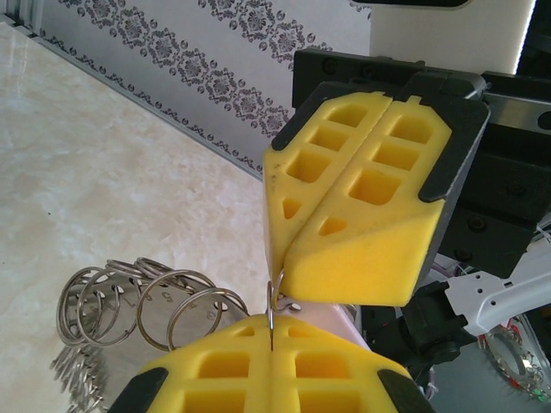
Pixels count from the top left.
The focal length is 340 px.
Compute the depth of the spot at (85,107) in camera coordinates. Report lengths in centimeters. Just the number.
50.8
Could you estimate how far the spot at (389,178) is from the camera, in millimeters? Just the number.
85
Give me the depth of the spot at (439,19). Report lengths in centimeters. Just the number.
11.3
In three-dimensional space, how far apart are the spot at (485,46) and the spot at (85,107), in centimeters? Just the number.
53.8
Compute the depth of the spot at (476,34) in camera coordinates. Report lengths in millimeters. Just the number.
111
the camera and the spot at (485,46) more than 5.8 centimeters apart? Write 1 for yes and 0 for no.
1
